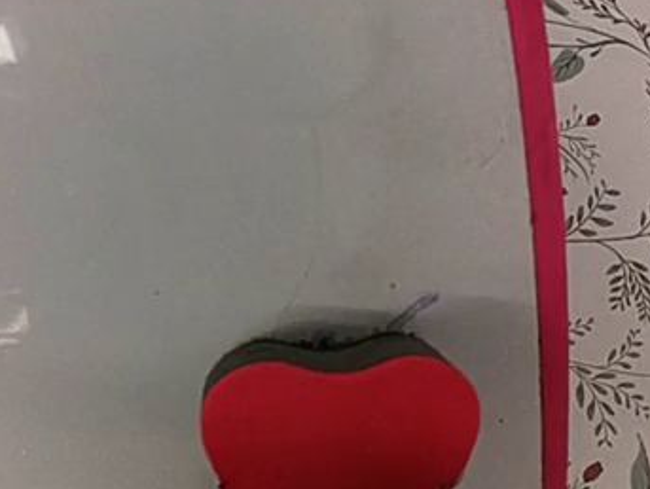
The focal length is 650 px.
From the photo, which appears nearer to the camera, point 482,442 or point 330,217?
point 330,217

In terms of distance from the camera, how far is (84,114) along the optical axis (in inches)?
3.09

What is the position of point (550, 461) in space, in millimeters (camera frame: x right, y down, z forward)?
(47, 46, 125)

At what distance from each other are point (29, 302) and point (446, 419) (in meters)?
0.061

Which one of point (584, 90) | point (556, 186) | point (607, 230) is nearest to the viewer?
point (556, 186)

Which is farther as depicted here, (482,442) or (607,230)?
(607,230)

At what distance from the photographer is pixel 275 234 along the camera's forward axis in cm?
9.1

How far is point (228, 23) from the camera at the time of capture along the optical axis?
78mm

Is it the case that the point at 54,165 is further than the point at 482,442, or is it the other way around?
the point at 482,442

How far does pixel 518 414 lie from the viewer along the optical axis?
116 millimetres

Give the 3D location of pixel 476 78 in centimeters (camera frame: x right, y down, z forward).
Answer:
(2.2, -2.3, 8.8)

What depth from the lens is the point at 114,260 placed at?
0.087 meters

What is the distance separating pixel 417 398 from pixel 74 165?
5.4 cm

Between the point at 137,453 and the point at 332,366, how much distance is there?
41 millimetres

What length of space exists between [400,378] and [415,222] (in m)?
0.024

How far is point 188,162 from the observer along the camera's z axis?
0.276 ft

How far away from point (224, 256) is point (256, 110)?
2.1 cm

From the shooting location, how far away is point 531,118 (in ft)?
0.301

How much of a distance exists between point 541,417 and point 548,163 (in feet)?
0.171

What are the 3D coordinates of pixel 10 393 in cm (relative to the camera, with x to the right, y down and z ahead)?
(-4.9, 2.4, 9.2)

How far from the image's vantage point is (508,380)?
112 mm

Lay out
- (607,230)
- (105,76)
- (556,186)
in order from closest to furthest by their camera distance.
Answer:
(105,76) → (556,186) → (607,230)

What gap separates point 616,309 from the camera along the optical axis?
0.261 metres
